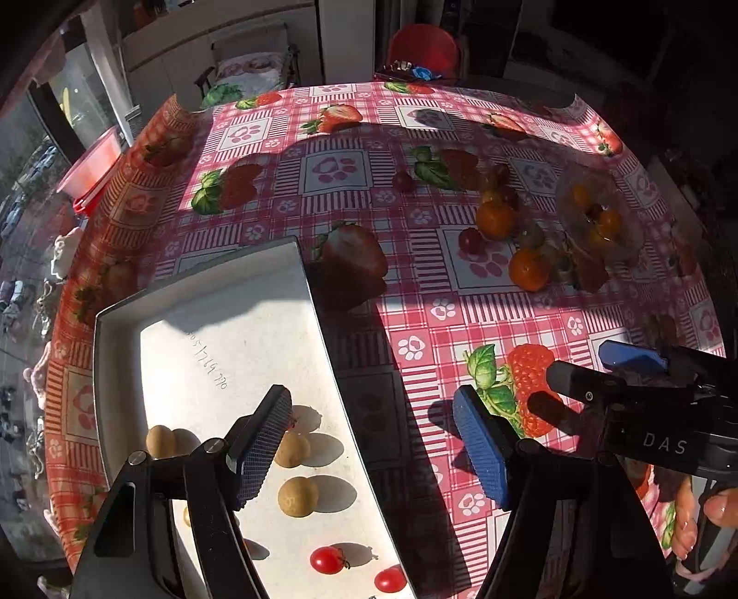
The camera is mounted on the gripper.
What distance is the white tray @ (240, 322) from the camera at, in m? ~0.203 m
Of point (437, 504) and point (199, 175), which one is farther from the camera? Point (199, 175)
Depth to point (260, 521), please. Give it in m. ~0.149 m
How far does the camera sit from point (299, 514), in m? ~0.137 m
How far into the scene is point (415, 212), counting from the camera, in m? ~0.253 m
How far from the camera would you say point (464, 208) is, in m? ~0.257 m
